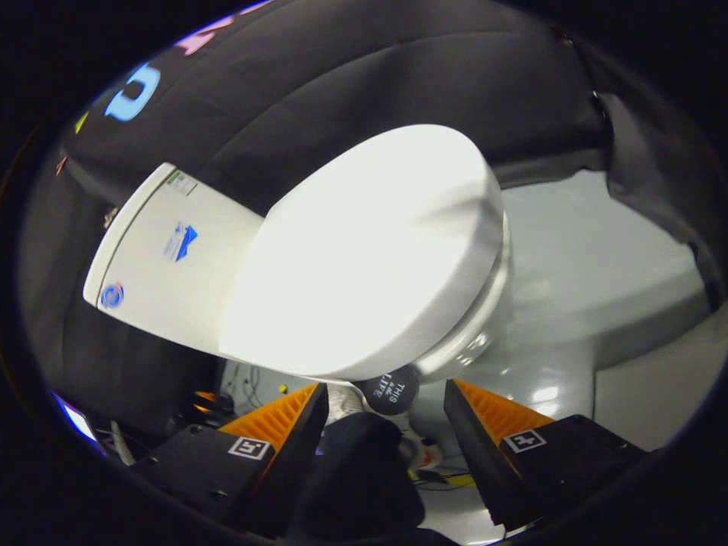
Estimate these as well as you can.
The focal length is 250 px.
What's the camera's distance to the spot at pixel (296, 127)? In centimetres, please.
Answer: 49.8
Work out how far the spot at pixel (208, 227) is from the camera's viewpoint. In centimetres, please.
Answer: 39.7
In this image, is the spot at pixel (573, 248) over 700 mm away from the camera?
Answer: No
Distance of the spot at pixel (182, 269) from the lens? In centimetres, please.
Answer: 35.1
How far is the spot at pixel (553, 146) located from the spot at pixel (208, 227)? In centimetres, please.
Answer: 75.2
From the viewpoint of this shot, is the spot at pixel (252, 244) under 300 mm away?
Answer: No
